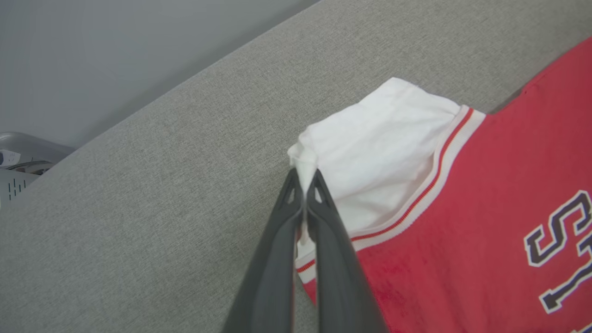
I need to know if the surface at x=262, y=92 is closer than 450 mm to the camera. Yes or no?

yes

I need to know if the surface at x=365, y=199 is closer than 200 mm to the camera. Yes or no?

yes

I need to know if the surface at x=134, y=128 is closer than 380 mm to the camera. Yes or no?

yes

